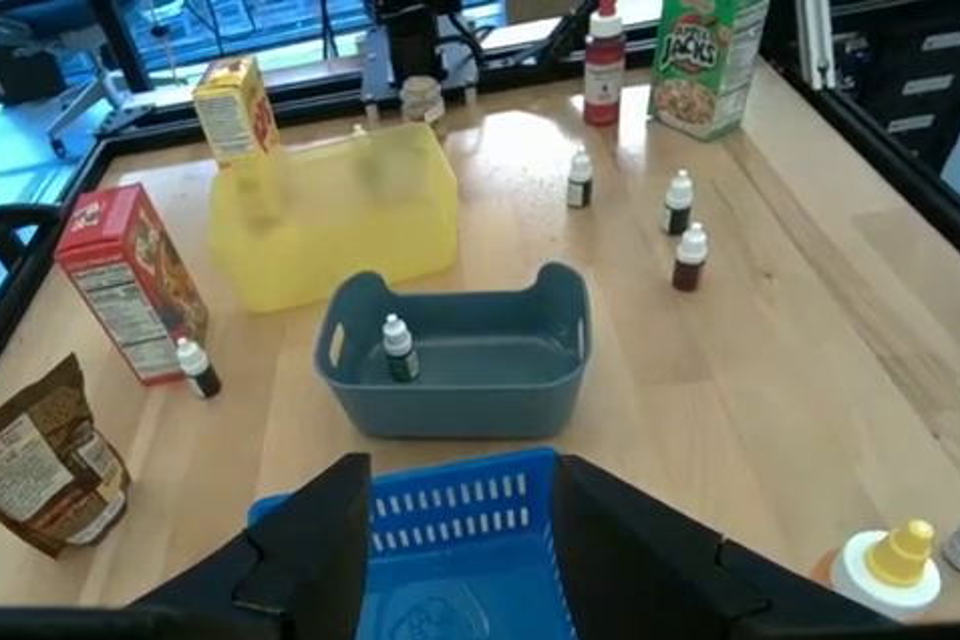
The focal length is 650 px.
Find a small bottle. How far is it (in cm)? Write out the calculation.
Pixel: (194, 361)
Edges: (181, 339), (212, 396)
Apparent span = √((212 - 181)² + (396 - 339)²) = 65 px
Actual span ≈ 4.5 cm
Depth = focal length × actual span / apparent span = 650 × 4.5 / 65 = 45.0 cm
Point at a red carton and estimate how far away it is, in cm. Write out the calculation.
Pixel: (117, 254)
Edges: (85, 194), (180, 378)
Apparent span = √((180 - 85)² + (378 - 194)²) = 207 px
Actual span ≈ 13.7 cm
Depth = focal length × actual span / apparent span = 650 × 13.7 / 207 = 43.0 cm
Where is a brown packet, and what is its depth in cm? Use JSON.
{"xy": [33, 463], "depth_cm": 34.1}
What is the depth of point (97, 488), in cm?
37.6
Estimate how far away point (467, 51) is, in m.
0.71
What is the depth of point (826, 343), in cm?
39.8
